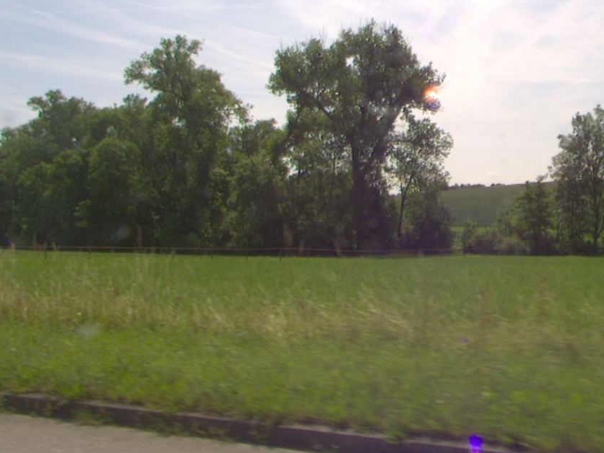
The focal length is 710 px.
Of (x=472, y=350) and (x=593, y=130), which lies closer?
(x=472, y=350)

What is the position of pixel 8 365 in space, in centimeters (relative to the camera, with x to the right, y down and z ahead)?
(-265, 124, 730)

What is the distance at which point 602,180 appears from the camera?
73736mm

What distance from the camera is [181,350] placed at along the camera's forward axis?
741cm

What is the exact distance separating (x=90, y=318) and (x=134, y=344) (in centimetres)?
184

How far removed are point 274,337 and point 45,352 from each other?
2.19 metres

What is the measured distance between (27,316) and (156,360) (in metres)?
3.63

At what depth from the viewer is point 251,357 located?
7105 mm

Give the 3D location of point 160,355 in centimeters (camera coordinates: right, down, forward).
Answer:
(-127, 116, 707)

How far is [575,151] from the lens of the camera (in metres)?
73.7

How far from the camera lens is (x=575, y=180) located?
74570 mm

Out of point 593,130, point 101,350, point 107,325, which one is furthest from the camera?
point 593,130

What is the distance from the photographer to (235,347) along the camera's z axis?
761 cm

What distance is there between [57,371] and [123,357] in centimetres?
57

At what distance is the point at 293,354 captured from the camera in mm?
6865

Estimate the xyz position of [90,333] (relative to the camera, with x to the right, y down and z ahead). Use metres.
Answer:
(-2.30, 1.16, 8.64)

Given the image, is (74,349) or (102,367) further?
(74,349)

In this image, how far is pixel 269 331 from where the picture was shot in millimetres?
8180

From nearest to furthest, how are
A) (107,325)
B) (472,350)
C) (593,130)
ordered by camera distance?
(472,350) → (107,325) → (593,130)

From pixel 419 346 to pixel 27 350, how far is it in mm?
3888

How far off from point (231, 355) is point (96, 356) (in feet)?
4.02

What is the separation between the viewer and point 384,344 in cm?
703

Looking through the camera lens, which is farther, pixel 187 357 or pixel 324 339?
pixel 324 339
